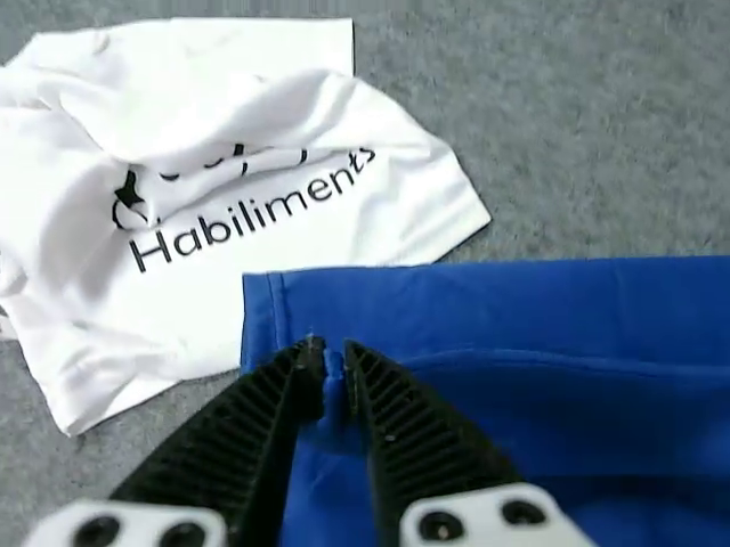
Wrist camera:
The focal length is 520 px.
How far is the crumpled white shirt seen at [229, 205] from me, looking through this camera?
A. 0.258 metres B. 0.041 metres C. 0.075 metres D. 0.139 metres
A. 0.258 metres

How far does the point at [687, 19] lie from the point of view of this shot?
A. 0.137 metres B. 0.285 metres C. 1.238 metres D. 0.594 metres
B. 0.285 metres

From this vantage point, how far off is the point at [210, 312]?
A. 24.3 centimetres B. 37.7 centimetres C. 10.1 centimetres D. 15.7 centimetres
A. 24.3 centimetres

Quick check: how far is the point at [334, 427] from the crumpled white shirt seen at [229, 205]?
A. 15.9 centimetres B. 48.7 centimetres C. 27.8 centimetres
A. 15.9 centimetres

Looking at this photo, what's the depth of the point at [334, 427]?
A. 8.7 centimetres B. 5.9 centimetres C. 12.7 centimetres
C. 12.7 centimetres

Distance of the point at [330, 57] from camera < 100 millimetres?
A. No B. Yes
A. No

